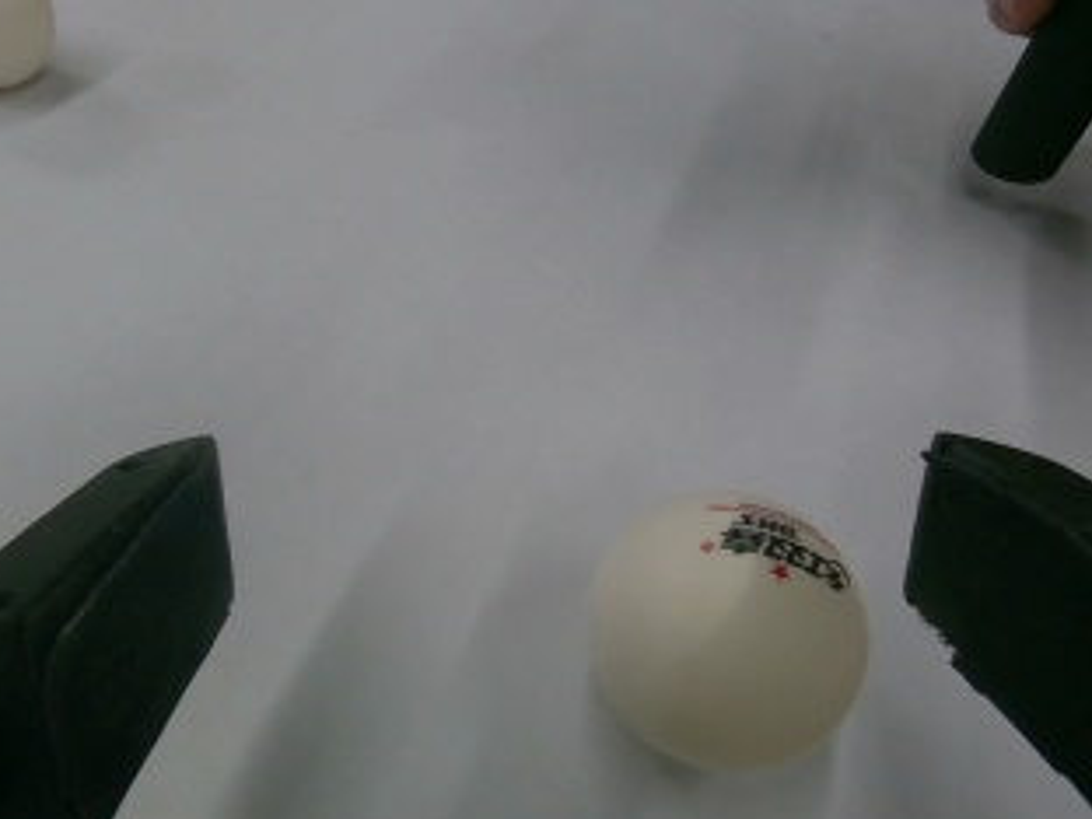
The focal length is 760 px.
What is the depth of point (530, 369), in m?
0.173
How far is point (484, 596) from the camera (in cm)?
13.7
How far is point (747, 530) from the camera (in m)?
0.102
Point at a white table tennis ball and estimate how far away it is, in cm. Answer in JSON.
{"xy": [729, 610], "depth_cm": 9.8}
